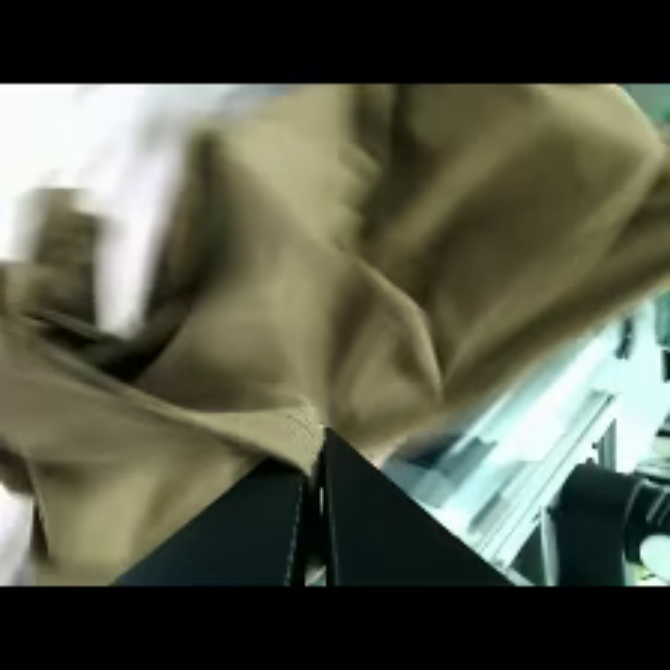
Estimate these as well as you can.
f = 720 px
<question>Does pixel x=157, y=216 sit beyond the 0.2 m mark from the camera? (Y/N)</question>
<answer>Y.</answer>
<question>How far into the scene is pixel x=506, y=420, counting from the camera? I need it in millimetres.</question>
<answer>Its depth is about 713 mm.</answer>
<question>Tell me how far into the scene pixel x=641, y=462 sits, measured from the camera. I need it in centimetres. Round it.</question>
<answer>I'd estimate 108 cm.</answer>
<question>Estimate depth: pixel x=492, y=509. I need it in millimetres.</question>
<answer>That's 705 mm.</answer>
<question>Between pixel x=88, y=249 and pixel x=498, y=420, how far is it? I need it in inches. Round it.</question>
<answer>Straight line: 19 in.</answer>
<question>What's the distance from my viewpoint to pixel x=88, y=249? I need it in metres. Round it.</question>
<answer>It's 0.33 m away.</answer>
